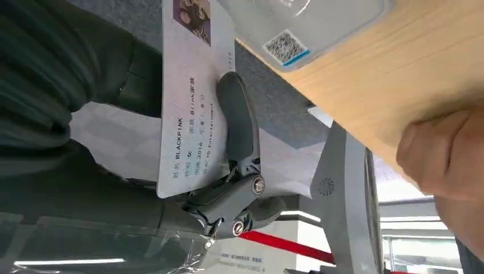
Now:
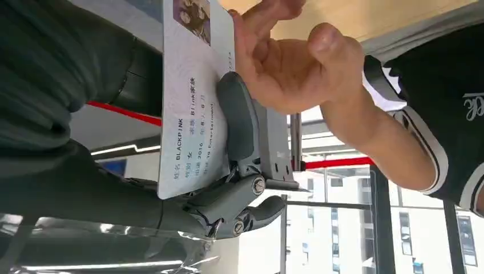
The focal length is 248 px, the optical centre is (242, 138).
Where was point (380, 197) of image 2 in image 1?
out of view
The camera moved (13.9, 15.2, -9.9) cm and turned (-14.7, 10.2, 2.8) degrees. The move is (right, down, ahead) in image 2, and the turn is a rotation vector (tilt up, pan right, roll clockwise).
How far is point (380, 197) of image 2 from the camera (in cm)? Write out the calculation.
Match in image 1: out of view, so can't triangulate
Depth ≈ 289.2 cm
